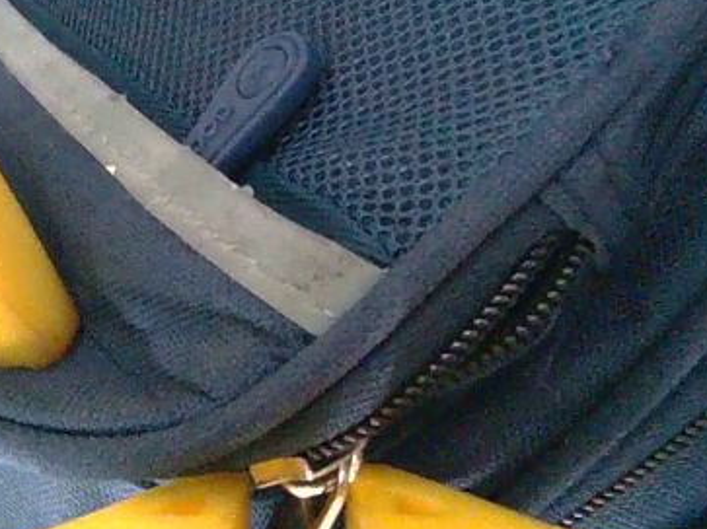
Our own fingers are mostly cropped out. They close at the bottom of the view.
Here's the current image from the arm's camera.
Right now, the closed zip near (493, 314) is 1.4 inches from the gripper tips.
